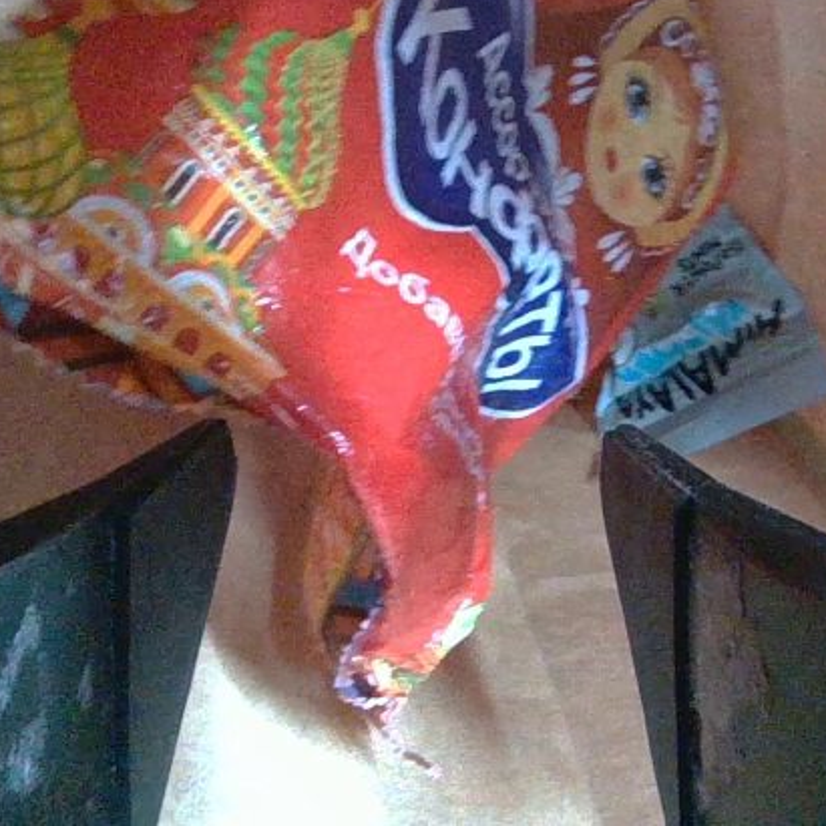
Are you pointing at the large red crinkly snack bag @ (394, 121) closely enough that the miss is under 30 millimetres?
no
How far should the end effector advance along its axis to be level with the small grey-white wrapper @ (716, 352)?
about 100 millimetres
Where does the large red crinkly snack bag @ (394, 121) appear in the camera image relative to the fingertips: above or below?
above
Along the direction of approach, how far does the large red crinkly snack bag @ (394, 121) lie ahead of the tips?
about 26 millimetres
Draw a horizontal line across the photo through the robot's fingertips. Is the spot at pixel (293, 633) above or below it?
below
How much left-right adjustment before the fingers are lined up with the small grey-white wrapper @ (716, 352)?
right by 103 millimetres
